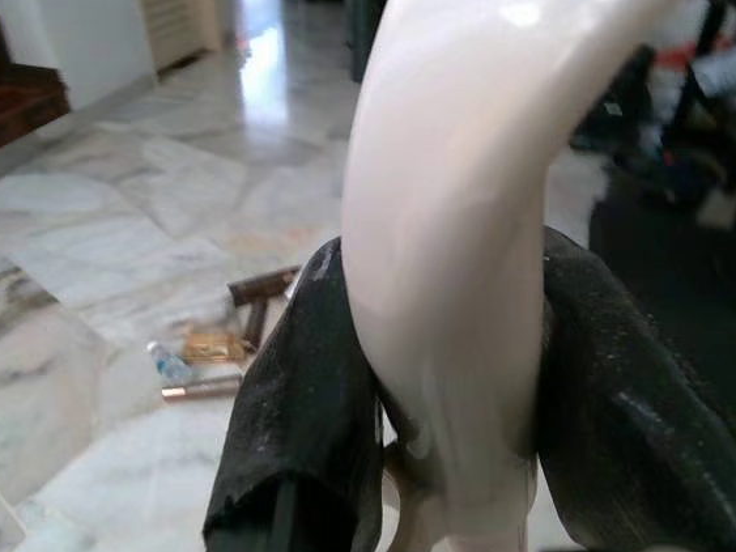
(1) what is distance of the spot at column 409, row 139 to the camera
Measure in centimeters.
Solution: 6.7 cm, roughly.
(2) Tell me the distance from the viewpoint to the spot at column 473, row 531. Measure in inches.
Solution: Approximately 3.1 in.
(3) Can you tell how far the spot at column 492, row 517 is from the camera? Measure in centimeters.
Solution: Its depth is about 7.8 cm.
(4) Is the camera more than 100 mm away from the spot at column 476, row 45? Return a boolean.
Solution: False
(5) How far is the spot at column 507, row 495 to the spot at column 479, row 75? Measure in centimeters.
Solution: That's roughly 5.7 cm.
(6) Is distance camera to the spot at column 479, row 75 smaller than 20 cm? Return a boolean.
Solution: True
